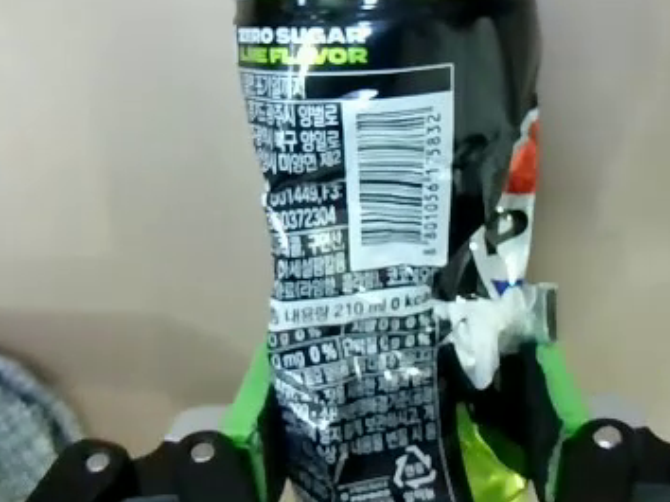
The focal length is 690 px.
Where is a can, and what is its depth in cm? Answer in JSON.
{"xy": [388, 80], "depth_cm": 9.7}
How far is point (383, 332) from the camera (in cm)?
11.2
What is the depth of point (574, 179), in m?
0.142
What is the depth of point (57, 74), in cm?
14.4
